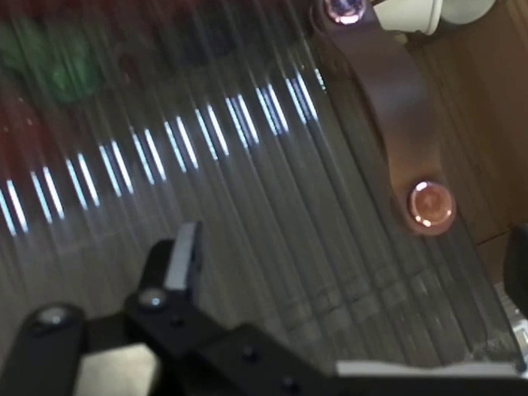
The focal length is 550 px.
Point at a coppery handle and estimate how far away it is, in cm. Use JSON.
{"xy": [379, 64], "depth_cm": 19.6}
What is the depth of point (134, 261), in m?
0.179
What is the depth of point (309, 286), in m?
0.188
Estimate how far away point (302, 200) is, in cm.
19.3
